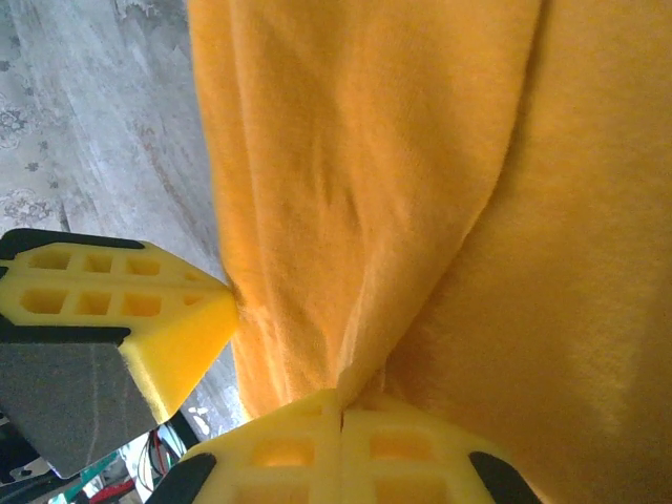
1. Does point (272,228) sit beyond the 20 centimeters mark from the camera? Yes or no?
no
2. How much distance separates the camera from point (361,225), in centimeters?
9.5
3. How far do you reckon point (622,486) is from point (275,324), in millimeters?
91
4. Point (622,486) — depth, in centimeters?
6.9
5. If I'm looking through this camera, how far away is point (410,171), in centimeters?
7.8
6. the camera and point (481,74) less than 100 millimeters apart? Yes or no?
yes
